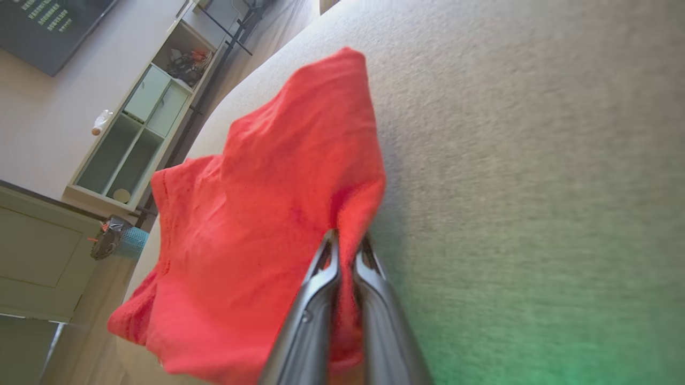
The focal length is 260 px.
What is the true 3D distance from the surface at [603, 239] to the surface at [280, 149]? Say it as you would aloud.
Twelve centimetres.
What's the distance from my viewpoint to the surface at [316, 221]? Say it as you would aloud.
Eleven centimetres.
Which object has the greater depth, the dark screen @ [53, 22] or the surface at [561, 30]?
The dark screen @ [53, 22].
